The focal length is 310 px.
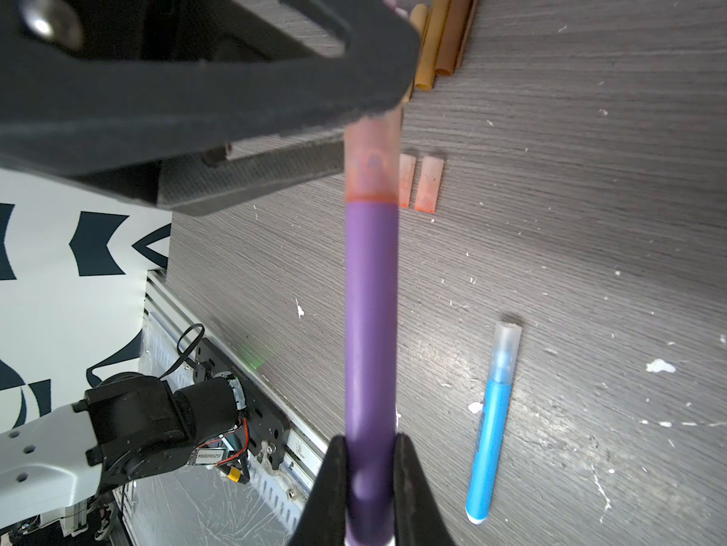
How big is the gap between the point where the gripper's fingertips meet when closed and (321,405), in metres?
0.24

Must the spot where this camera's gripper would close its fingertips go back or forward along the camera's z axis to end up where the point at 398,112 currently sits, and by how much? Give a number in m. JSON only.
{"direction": "back", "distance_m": 0.019}

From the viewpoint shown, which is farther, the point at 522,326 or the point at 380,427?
the point at 522,326

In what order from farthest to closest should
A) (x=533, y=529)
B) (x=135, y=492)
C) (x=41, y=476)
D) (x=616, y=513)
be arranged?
(x=135, y=492)
(x=41, y=476)
(x=533, y=529)
(x=616, y=513)

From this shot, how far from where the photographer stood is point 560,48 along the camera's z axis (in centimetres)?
17.7

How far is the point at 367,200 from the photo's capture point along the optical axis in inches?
3.06

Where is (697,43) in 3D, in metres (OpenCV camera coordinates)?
(0.162, -0.103, 0.143)

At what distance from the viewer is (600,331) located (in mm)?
171

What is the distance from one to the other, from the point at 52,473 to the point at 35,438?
3.2 cm

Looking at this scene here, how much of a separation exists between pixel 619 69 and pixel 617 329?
0.434 ft

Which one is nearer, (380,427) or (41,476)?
(380,427)

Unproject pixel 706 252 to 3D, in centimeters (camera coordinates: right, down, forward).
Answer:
(16.9, -0.9, 14.4)

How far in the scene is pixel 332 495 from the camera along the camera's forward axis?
0.222 ft

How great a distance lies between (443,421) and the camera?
236 millimetres

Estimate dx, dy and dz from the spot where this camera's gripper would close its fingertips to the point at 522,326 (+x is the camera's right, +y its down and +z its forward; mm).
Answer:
(101, -18, 102)

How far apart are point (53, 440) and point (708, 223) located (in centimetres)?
46.1

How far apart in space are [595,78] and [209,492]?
0.62m

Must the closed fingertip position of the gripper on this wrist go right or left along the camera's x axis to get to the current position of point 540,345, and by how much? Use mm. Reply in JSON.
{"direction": "right", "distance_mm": 109}

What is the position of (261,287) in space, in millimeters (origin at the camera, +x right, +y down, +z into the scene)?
(-124, 17, 378)

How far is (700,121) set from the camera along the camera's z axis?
143mm

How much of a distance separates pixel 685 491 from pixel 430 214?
0.21m

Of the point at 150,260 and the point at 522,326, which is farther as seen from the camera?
the point at 150,260

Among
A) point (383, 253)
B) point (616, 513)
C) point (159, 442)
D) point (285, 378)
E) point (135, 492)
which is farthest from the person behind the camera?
point (135, 492)

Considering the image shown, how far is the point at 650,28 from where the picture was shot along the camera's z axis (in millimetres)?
153

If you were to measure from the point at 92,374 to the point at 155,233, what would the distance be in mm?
269

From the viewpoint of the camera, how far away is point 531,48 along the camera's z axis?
0.19 m

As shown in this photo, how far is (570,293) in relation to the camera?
0.589 ft
